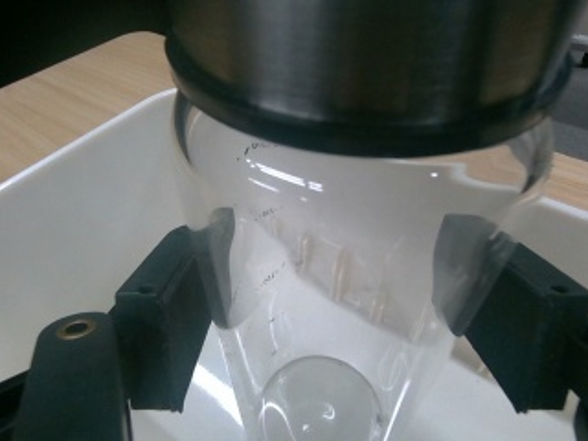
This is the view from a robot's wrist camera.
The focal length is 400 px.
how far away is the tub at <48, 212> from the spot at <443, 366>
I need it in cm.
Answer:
Close to 17.4 centimeters.
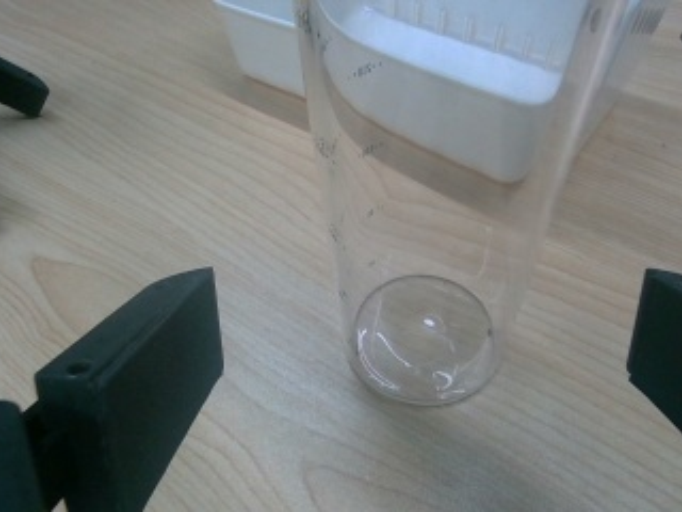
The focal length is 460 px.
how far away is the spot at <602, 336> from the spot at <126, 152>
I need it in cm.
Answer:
Close to 25.0 centimeters.
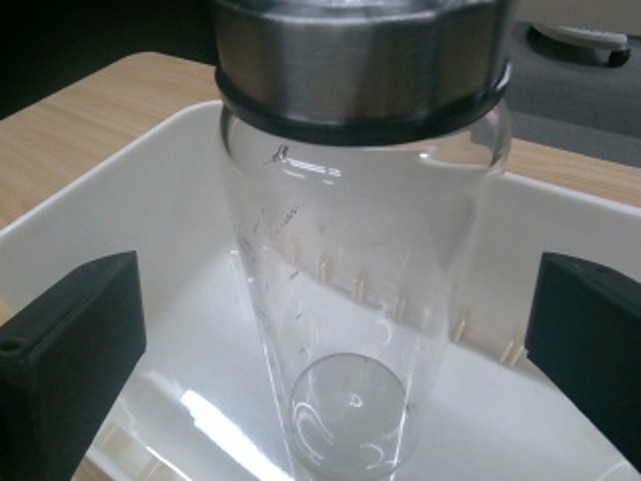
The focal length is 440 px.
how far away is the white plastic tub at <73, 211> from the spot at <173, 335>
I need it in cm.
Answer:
Close to 8.4 centimeters.
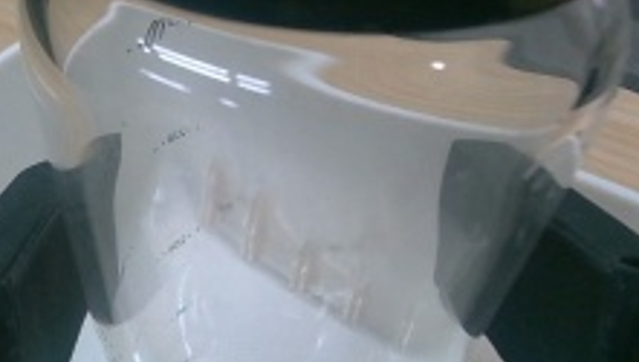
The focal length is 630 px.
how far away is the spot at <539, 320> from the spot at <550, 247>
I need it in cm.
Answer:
Close to 1.0 centimeters.
